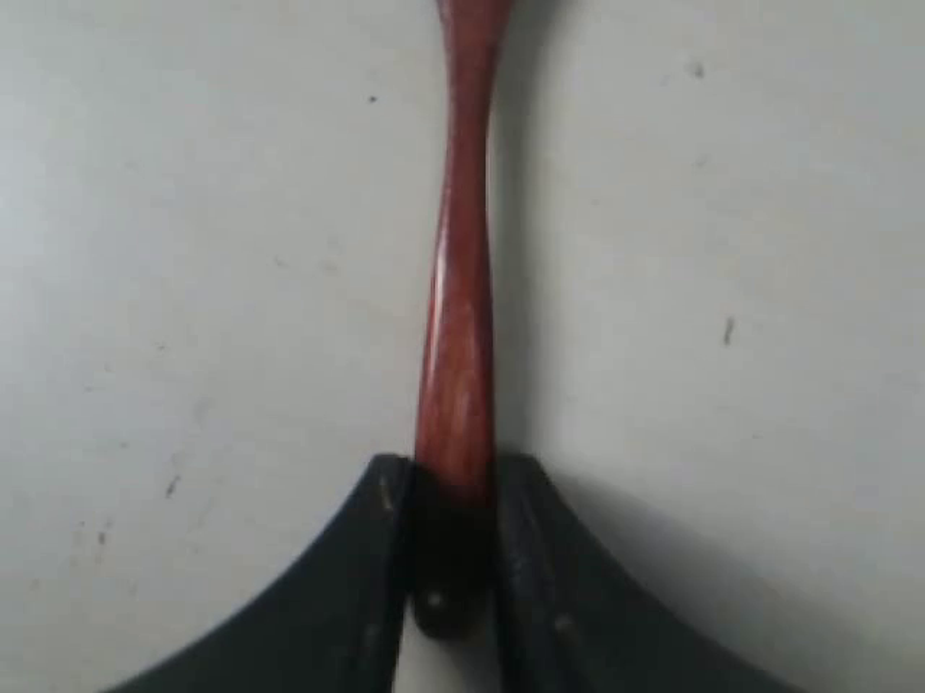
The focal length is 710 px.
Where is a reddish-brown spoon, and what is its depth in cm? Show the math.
Position in the image: (454, 446)
Edges: (429, 316), (491, 318)
Apparent size = √((491 - 429)² + (318 - 316)²) = 62 px
Real size ≈ 1.0 cm
Depth = focal length · real size / apparent size = 710 · 1.0 / 62 = 11.5 cm
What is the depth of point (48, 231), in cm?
13.2
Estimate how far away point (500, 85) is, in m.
0.142
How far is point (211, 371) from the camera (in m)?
0.130
